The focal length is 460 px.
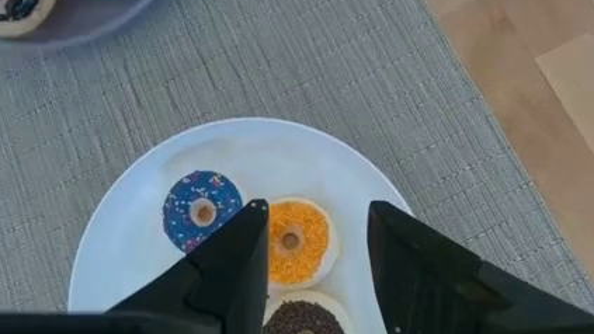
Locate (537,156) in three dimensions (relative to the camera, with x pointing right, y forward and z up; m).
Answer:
(0.134, 0.258, 0.006)

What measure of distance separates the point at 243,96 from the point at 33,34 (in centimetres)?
14.7

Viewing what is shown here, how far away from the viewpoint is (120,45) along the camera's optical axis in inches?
11.43

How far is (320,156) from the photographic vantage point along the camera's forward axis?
0.823 feet

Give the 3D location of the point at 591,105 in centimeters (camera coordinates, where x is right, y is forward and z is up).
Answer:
(16.7, 26.0, 3.5)

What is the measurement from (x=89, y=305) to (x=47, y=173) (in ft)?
0.299

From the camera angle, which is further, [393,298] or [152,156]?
[152,156]

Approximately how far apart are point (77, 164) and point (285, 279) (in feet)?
0.505

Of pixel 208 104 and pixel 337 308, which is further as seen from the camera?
pixel 208 104

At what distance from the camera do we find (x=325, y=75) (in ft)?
0.906

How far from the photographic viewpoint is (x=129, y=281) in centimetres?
25.9

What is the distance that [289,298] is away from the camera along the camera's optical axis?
0.230m

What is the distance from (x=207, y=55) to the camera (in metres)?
0.285

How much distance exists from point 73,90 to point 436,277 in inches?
11.16

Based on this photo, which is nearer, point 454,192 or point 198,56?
point 454,192

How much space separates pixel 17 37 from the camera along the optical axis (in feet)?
0.915

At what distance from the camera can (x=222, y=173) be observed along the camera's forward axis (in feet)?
0.858

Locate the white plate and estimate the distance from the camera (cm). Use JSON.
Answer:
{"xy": [113, 267], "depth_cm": 25.7}
